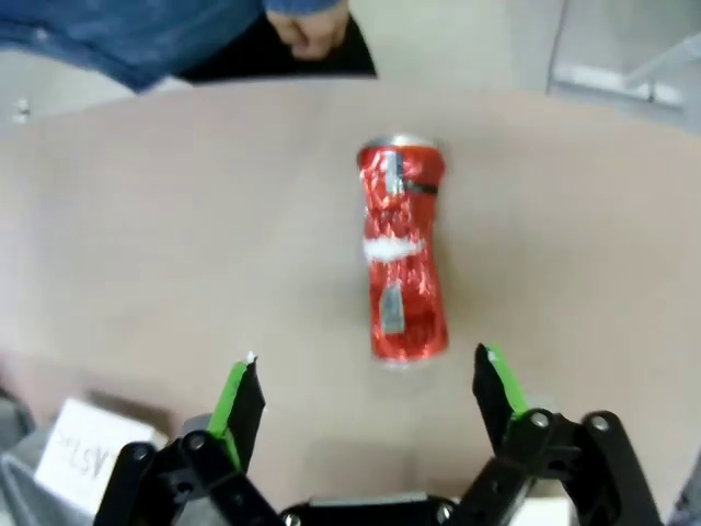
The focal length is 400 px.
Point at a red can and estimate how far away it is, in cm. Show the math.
Position in the image: (402, 167)
Endpoints: (398, 135), (415, 361)
Size in the image = sqrt((415 - 398)^2 + (361 - 135)^2) = 227 px
Real size: about 13.1 cm
Distance from the camera = focal length * real size / size in the image = 400 * 13.1 / 227 = 23.1 cm
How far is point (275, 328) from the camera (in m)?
0.296
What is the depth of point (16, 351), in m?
0.381
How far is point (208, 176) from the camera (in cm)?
29.0
